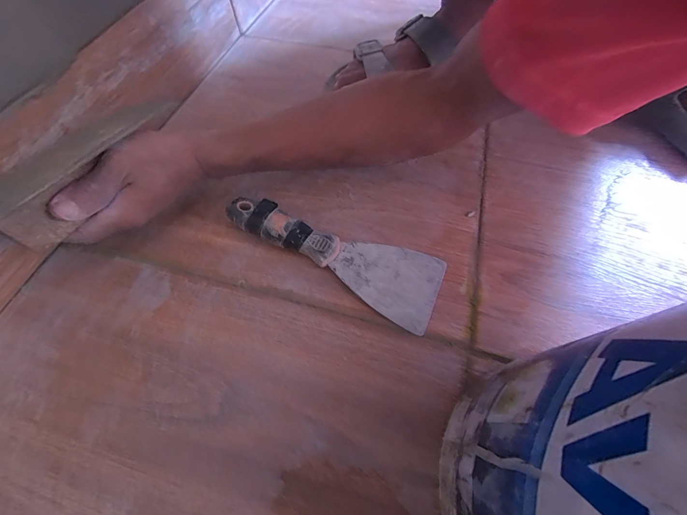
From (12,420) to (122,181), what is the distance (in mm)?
188

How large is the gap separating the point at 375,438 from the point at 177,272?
0.217m

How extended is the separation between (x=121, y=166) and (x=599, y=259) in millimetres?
413

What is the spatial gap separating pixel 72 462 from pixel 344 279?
0.228 meters

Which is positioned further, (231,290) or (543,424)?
(231,290)

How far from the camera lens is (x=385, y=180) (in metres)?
0.322

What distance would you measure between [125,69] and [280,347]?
32.5 cm

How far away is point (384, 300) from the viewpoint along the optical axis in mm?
252

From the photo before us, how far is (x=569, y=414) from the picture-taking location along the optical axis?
100 millimetres

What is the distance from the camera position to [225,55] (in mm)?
435

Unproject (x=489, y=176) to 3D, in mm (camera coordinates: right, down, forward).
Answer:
(159, -88, 321)

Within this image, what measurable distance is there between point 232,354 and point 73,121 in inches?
10.12

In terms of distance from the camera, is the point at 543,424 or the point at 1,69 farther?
the point at 1,69

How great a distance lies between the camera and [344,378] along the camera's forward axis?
22.7 cm

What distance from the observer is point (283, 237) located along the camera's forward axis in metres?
0.261

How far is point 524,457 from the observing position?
11.2cm

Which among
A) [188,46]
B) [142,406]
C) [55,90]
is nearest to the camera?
[142,406]

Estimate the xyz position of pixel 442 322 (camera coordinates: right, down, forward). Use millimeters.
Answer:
(85, 56, 251)

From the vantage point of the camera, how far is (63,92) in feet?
0.840

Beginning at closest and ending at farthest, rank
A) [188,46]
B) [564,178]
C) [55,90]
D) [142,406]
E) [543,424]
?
1. [543,424]
2. [142,406]
3. [55,90]
4. [564,178]
5. [188,46]

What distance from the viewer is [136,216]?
0.242 metres

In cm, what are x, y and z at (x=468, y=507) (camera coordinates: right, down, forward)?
(6.3, 12.4, 14.7)
